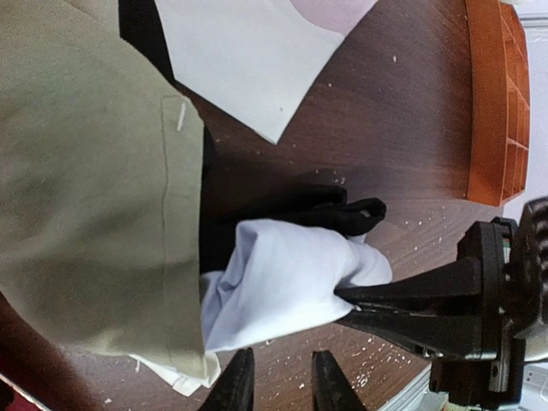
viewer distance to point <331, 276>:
12.4cm
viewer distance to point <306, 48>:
12.9cm
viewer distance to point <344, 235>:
15.5cm
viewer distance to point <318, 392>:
7.0cm
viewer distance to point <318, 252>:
11.7cm
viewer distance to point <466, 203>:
33.1cm
